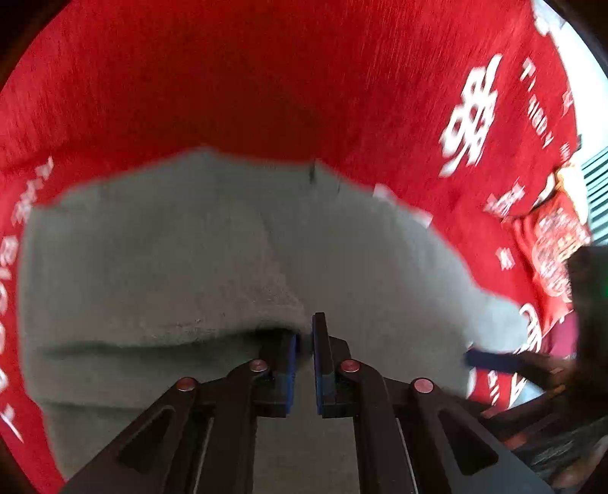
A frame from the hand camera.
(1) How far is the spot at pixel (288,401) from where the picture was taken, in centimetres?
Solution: 6.6 cm or so.
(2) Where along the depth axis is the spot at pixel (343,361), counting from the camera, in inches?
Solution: It's about 3.2 in away.
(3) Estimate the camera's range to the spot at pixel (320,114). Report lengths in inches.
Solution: About 6.7 in.
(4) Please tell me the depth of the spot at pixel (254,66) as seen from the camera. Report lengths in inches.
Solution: Roughly 4.6 in from the viewpoint.
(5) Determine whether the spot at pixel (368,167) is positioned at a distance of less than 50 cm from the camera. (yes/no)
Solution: yes
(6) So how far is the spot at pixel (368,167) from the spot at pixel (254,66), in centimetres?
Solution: It comes to 16.3 cm.
